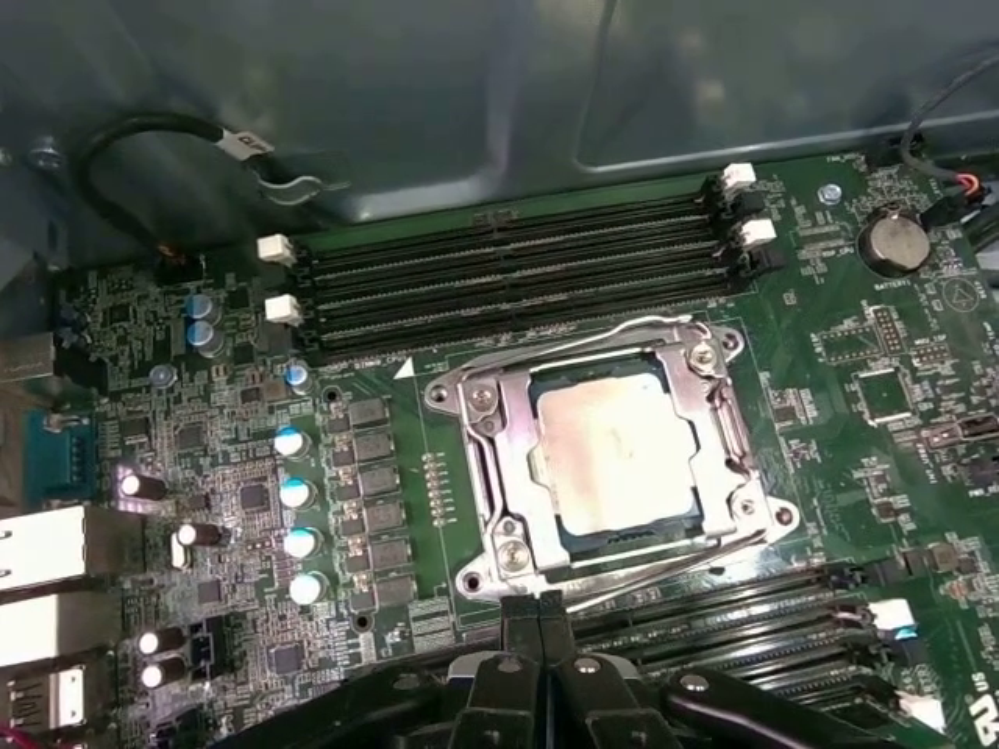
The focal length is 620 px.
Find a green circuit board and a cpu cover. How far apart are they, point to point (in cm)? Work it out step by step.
Green circuit board: pixel (233, 515), depth: about 17.8 cm
Cpu cover: pixel (497, 468), depth: about 18.0 cm
Offset across the image: about 7.7 cm
Depth offset = 18.0 - 17.8 = 0.2 cm
Distance = sqrt(offset across the image^2 + depth offset^2) = sqrt(7.7^2 + 0.2^2) = 7.7 cm
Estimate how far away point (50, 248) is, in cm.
15.4
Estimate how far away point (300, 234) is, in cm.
20.3
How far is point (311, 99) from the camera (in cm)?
15.5
